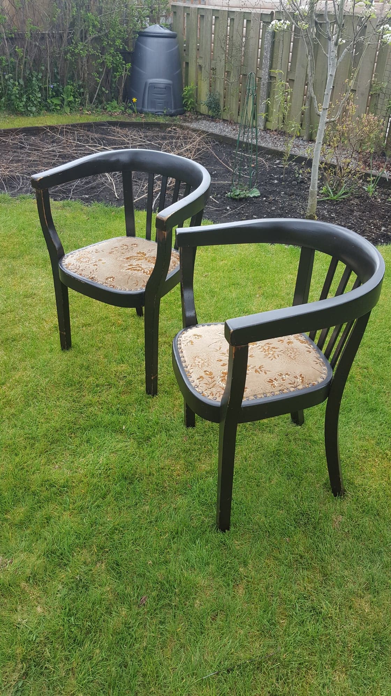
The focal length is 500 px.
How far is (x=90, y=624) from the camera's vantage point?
1.56m

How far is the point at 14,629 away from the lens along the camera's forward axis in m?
1.54

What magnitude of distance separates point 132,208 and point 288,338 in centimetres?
140

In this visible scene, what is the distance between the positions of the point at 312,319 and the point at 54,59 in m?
7.41

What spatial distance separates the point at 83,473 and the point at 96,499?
152mm

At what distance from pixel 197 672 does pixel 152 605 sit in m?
0.24

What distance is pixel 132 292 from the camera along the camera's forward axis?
230 cm

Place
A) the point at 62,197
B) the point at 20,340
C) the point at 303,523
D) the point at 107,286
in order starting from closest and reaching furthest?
the point at 303,523, the point at 107,286, the point at 20,340, the point at 62,197

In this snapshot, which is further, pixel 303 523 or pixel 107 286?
pixel 107 286

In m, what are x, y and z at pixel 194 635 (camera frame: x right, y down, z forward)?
(0.00, 0.88, 1.54)

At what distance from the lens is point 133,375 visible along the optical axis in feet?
8.71

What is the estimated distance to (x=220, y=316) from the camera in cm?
310

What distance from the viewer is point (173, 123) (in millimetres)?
6883

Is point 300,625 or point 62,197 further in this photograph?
point 62,197

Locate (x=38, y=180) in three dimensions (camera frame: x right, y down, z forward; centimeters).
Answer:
(-73, -79, 235)

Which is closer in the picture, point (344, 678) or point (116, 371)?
point (344, 678)

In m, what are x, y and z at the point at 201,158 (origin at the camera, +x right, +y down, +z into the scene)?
(0.07, -2.17, 5.76)

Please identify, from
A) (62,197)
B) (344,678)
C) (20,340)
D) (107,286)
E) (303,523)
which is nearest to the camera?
(344,678)

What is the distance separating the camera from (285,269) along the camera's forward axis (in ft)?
12.2

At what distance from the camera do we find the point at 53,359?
2725mm

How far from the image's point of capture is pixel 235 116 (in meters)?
7.21

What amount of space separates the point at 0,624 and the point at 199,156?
529cm

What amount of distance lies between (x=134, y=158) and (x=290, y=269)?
4.96ft
